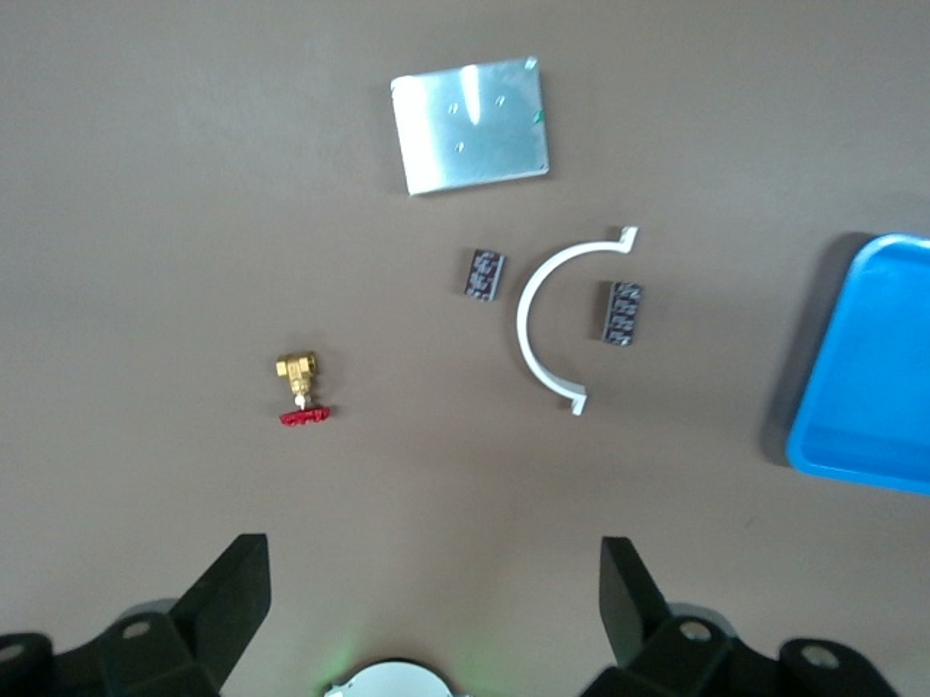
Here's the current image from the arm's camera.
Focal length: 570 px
depth of the shiny square metal plate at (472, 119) ... 50.5 centimeters.
the shiny square metal plate alignment move from the tool axis ... 1.3 centimeters to the right, 24.3 centimeters up.
fingertip distance (the white curved bracket) ... 43.9 centimeters.
